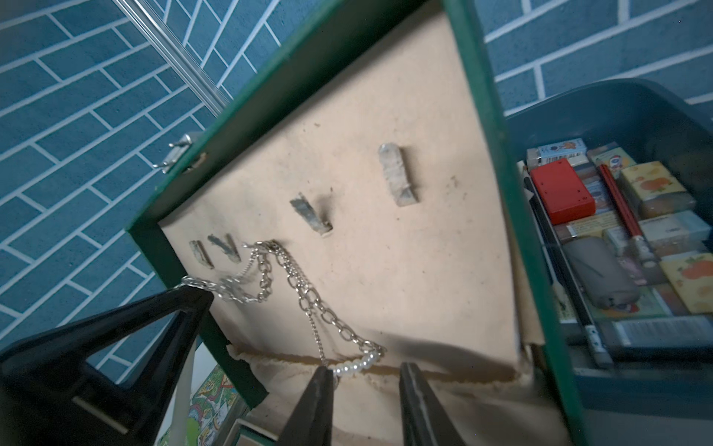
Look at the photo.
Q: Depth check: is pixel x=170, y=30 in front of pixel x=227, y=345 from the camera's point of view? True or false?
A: False
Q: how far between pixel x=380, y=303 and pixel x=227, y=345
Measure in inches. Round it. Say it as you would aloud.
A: Six inches
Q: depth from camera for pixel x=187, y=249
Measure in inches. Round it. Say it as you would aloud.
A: Seven inches
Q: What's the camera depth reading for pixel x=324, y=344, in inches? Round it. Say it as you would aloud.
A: Six inches
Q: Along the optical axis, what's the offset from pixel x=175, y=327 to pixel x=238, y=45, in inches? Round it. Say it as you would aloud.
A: Twelve inches
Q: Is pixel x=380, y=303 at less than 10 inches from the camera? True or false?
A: True
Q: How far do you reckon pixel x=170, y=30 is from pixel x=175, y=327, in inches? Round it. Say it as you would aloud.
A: Twenty-four inches
